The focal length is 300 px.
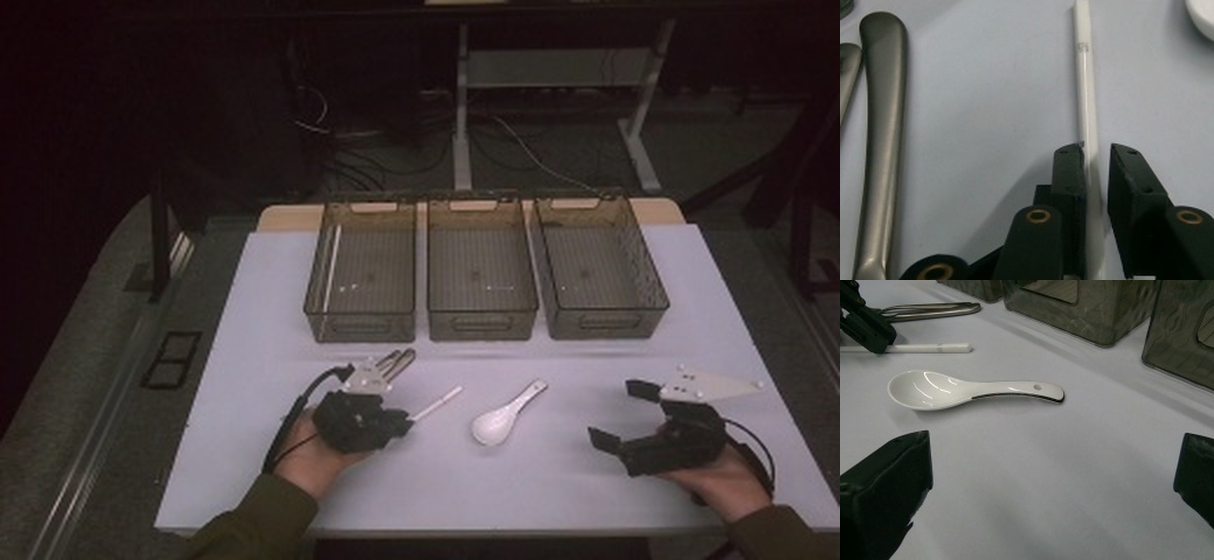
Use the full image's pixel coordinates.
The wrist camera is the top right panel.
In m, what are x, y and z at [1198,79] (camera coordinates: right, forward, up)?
(0.082, 0.135, 0.029)

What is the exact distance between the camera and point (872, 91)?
0.413ft

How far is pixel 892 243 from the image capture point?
103 millimetres

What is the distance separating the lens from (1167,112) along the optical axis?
4.96 inches

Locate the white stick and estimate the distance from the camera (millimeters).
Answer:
(1085, 89), 129 millimeters

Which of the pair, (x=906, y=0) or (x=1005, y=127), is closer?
(x=1005, y=127)

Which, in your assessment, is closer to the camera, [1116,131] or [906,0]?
[1116,131]

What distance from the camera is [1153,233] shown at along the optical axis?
7.0 centimetres

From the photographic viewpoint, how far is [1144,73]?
0.445ft

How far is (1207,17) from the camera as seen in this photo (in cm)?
14.8

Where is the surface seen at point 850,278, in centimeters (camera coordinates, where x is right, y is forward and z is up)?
(-5.4, 9.9, -4.3)

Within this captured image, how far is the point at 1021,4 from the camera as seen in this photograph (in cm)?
15.5

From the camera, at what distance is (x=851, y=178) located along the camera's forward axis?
114 mm

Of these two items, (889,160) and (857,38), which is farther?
(857,38)

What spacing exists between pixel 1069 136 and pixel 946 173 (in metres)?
0.049

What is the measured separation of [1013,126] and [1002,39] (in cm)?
4.7

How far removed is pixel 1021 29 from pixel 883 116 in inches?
2.85
